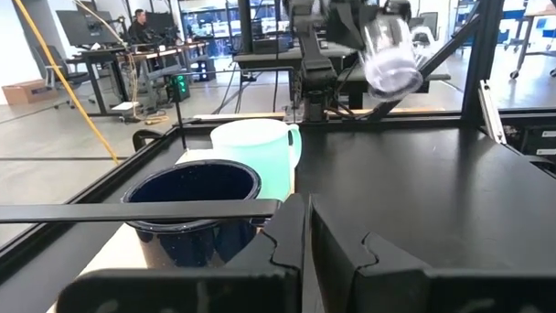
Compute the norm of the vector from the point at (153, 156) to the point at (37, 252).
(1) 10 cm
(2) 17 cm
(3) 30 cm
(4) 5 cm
(3)
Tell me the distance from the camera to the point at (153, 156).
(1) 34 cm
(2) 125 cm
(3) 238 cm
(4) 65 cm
(4)
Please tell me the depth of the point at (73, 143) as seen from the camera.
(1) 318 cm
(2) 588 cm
(1)
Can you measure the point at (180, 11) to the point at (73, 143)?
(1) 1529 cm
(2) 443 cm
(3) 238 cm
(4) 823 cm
(3)
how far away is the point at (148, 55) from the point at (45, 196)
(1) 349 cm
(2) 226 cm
(2)
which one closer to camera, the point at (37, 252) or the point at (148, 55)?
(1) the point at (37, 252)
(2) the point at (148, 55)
(1)
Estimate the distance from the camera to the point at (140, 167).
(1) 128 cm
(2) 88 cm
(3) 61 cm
(3)
